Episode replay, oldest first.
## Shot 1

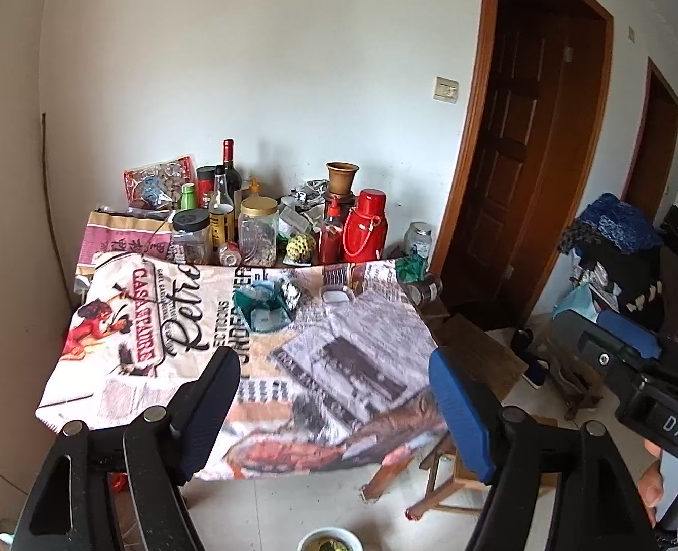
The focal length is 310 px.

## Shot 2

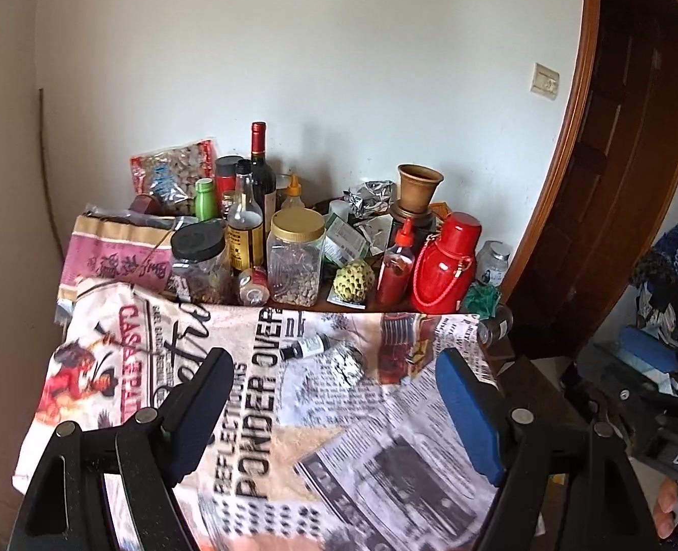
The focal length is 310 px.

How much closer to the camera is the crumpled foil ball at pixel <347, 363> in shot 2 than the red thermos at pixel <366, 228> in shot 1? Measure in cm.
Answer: 29.6 centimeters
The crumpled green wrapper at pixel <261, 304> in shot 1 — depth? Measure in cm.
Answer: approximately 57.8 centimeters
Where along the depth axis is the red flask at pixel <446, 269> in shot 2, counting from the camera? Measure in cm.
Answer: approximately 48.2 centimeters
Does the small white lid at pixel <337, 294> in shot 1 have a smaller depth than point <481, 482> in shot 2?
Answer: no
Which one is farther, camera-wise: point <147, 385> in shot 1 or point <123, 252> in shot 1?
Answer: point <123, 252> in shot 1
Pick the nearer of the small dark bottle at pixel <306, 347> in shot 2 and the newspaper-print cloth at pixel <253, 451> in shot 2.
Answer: the newspaper-print cloth
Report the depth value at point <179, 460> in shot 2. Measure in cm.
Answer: approximately 6.4 centimeters
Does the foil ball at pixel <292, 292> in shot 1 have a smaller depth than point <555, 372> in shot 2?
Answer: yes
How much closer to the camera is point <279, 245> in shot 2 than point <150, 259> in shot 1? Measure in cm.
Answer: 12.2 centimeters
